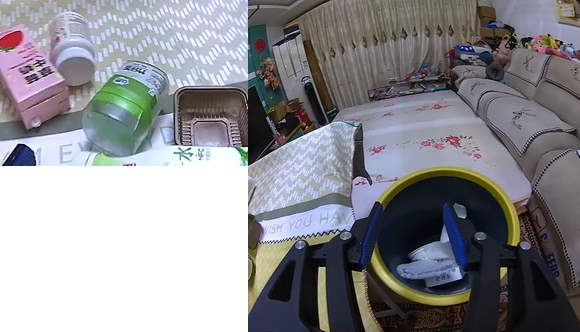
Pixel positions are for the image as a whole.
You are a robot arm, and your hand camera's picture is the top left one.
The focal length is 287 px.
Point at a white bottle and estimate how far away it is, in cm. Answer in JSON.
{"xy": [71, 49], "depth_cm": 26.8}
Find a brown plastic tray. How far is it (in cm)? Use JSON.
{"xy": [215, 115], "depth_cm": 25.8}
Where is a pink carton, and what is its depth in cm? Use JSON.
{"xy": [27, 72], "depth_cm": 24.6}
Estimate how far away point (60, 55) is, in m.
0.27
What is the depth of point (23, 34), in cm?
29.0
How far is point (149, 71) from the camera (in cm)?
23.7
